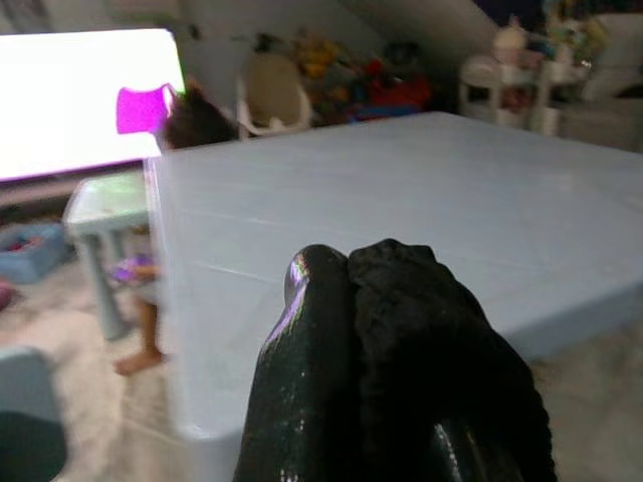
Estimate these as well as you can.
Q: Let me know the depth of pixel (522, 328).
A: The camera is 0.295 m from pixel (522, 328).
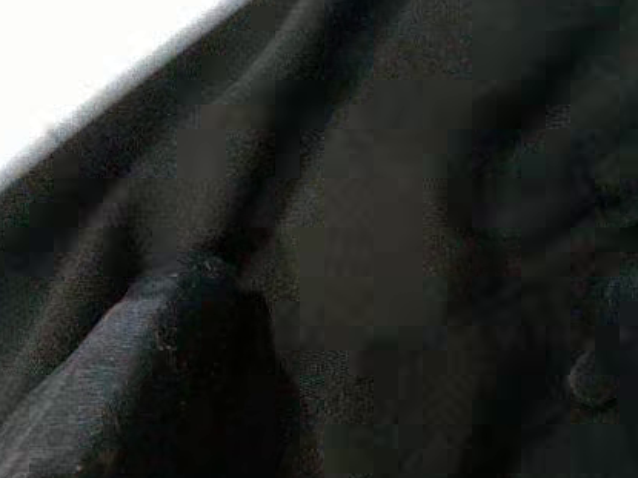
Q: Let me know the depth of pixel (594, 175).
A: The camera is 0.094 m from pixel (594, 175).
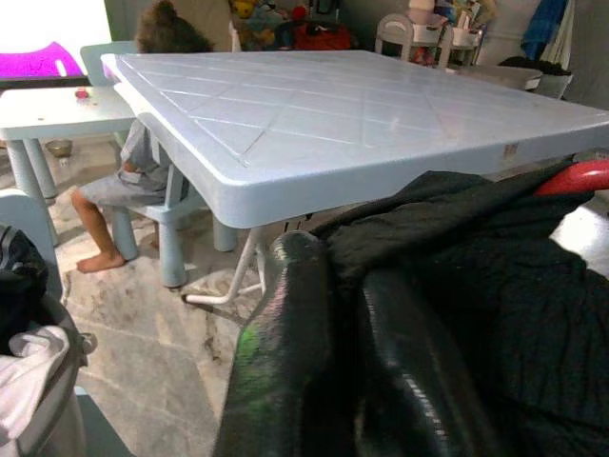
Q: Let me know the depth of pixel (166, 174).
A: The camera is 1.071 m from pixel (166, 174).
